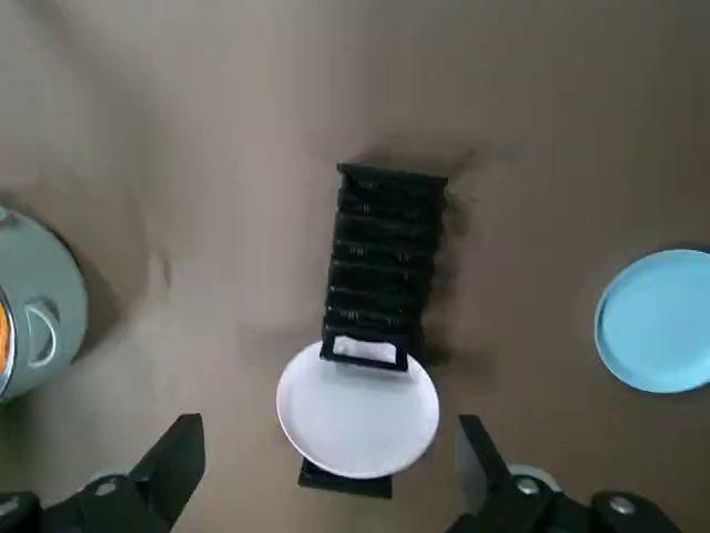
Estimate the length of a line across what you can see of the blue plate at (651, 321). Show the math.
Real size ≈ 18.0 cm
Edges: (652, 254), (652, 391)
Size in pixels = 391 - 254 = 137 px
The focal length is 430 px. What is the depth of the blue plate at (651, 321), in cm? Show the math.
Distance = focal length * real size / size in pixels = 430 * 18.0 / 137 = 56.5 cm
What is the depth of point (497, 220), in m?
0.531
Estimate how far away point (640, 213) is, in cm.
51.9
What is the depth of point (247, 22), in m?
0.503
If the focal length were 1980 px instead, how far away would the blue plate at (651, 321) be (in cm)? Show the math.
Distance = focal length * real size / size in pixels = 1980 * 18.0 / 137 = 260.1 cm
